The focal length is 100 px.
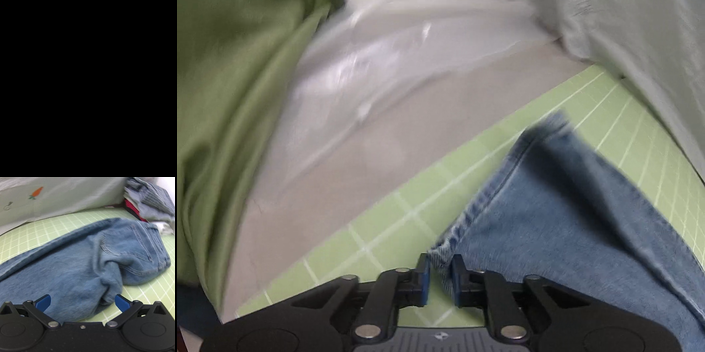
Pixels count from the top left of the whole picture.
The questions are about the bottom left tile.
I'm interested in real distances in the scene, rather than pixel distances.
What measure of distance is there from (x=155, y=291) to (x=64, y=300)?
0.249 meters

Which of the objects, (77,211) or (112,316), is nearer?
(112,316)

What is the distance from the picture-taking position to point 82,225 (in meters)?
0.402

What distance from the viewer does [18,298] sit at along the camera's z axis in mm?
172

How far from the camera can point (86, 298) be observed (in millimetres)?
176

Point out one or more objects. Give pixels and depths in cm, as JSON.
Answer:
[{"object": "white cloth", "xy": [57, 199], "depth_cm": 36.3}, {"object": "embroidered carrot", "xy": [36, 192], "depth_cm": 28.8}]

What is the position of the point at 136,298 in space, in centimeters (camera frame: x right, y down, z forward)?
(12.2, 8.3, 21.7)

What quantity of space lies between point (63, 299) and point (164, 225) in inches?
21.91

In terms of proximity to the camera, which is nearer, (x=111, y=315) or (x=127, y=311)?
(x=127, y=311)

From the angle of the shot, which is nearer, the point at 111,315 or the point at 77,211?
the point at 111,315

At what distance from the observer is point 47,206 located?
1.209ft

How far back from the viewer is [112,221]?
1.034 ft

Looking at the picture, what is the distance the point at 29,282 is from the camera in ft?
0.659

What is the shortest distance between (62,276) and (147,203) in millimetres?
441

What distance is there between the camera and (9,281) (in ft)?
0.636

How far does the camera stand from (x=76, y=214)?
0.470 m

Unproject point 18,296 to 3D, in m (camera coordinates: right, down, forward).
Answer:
(-0.152, 0.068, 0.175)

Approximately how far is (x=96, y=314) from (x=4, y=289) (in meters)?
0.228
